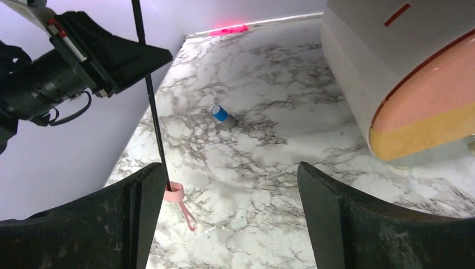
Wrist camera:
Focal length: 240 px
- Relative to where the hand is now, is the pink strap left or right?
- Left
- Operator question: is the thin black shaft to the gripper's left in this view?
- Yes
- Quick one: depth of the thin black shaft?
- Approx. 308mm
- how far do I still have to push forward to be even with the pink strap
- Approx. 105mm
